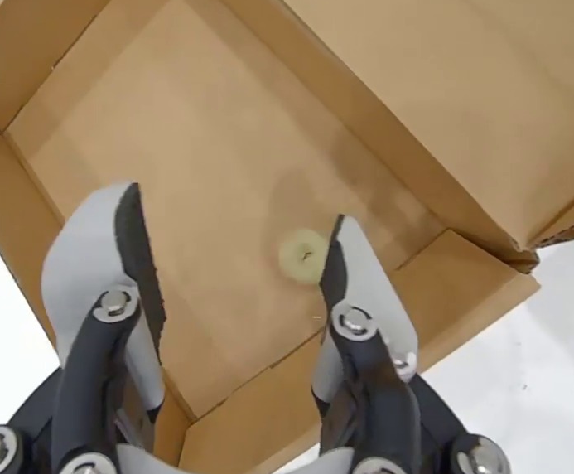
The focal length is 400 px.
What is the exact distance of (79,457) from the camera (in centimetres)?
6.0

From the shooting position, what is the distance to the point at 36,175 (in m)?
0.289

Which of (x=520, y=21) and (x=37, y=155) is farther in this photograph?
(x=37, y=155)

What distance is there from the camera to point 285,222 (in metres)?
0.249

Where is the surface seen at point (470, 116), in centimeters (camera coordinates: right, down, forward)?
(7.4, -4.9, 16.8)

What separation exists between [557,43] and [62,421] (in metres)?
0.219

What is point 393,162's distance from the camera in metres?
0.224

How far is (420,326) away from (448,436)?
106 millimetres

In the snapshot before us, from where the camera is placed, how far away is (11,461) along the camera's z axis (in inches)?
2.48

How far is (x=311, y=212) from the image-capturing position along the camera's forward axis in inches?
9.69

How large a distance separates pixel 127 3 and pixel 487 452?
0.332 meters

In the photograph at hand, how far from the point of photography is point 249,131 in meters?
0.256

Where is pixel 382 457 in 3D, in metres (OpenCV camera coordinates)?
(0.015, 0.036, 0.068)

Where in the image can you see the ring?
(301, 254)

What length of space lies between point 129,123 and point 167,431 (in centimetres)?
20.7

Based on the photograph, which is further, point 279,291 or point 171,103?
point 171,103

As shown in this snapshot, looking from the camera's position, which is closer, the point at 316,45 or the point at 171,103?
the point at 316,45

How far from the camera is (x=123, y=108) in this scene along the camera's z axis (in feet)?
0.903
